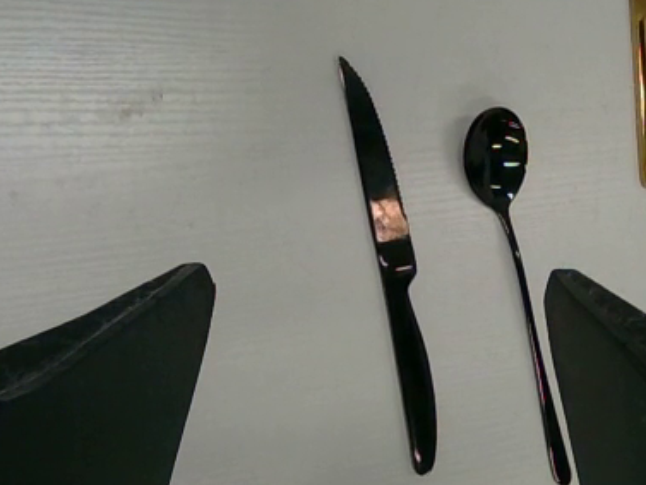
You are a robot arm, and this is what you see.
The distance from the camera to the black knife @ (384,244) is 34.0 cm.
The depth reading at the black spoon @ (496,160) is 33.6 cm.
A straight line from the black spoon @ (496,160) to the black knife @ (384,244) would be 7.2 cm long.
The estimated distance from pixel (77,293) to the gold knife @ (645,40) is 34.2 cm.
